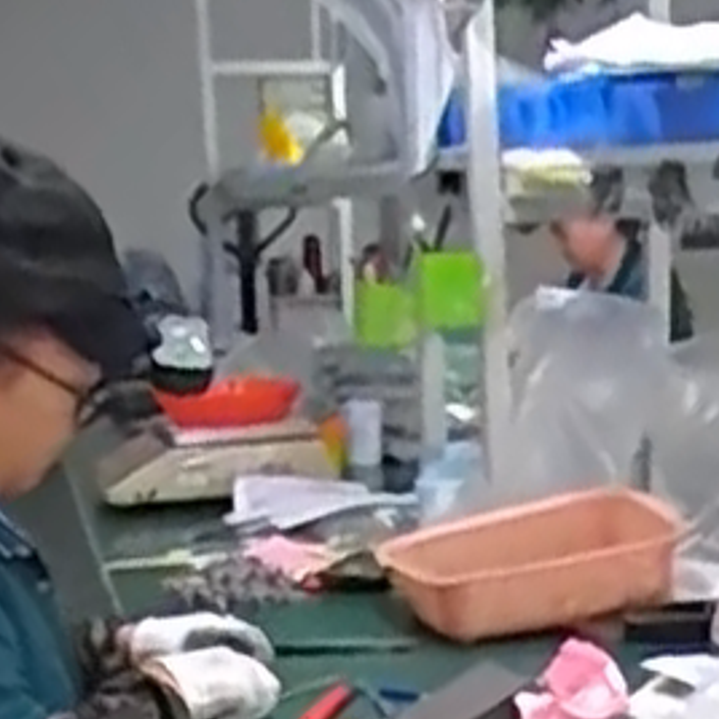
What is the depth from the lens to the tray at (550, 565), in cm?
171.8
